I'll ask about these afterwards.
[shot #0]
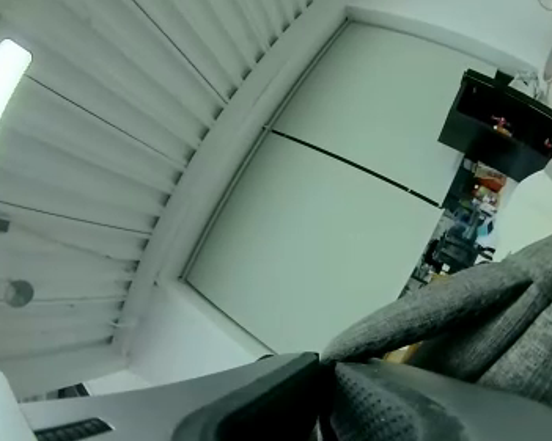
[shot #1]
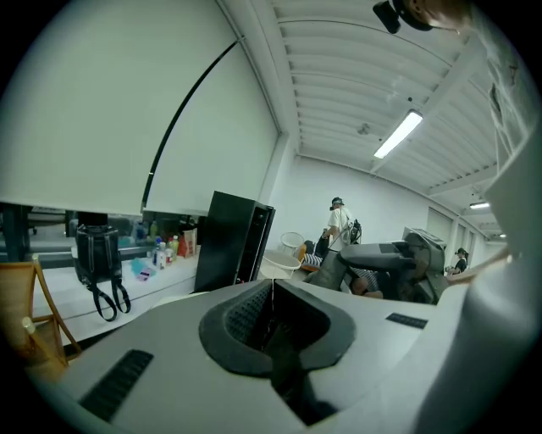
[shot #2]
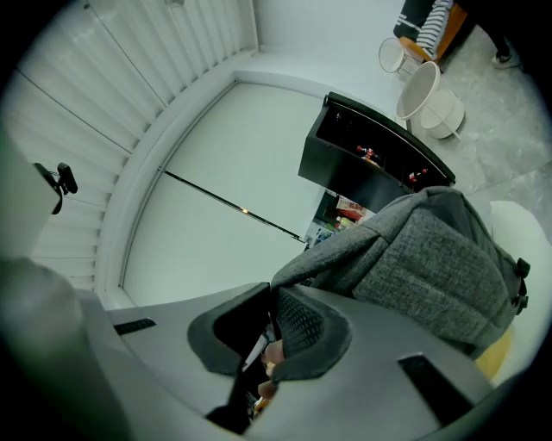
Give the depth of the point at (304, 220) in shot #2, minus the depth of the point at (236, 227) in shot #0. -4 feet.
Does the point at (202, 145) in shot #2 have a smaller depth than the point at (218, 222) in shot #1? No.
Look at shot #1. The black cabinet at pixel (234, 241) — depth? 3 feet.
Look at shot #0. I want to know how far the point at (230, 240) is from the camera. 7 feet.
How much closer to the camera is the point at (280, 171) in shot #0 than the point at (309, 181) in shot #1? 3 feet.
